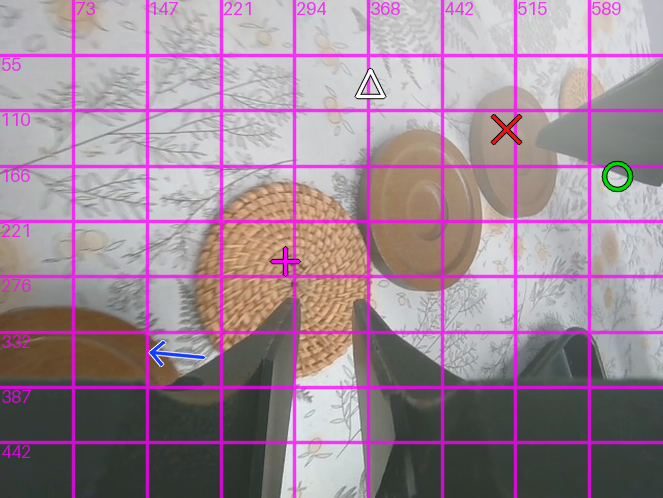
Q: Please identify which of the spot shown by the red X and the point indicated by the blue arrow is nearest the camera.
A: the point indicated by the blue arrow
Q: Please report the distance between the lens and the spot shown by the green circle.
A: 45.5 cm
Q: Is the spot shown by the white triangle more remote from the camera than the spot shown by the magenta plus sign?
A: yes
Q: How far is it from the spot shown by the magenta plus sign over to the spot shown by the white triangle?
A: 13.3 cm
